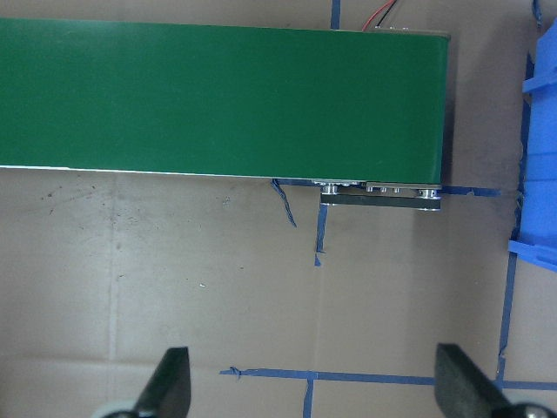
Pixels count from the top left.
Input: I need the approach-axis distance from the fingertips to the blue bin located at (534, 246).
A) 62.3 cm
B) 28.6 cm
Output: B)
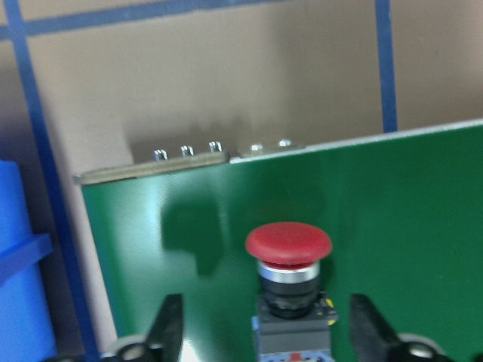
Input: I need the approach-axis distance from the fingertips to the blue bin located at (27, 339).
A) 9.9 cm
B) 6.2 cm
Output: B)
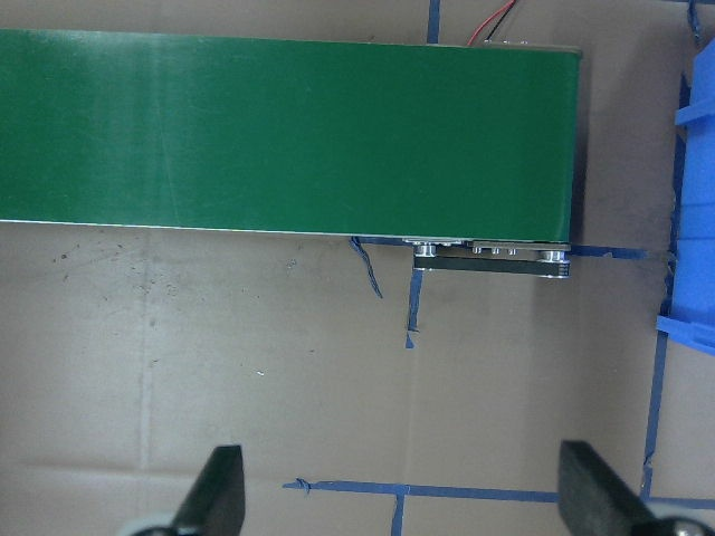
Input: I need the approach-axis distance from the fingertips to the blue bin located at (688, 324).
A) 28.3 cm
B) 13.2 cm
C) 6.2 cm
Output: A)
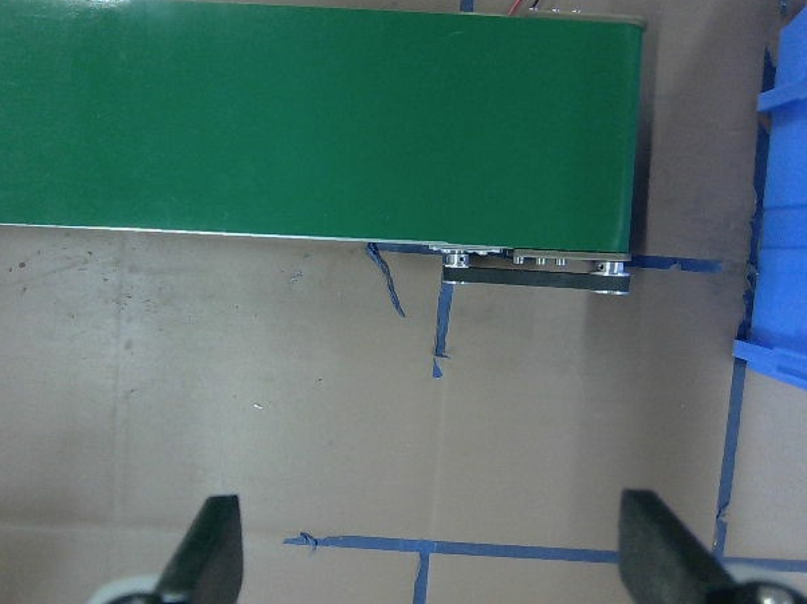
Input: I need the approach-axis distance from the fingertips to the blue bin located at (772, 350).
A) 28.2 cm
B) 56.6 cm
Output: A)
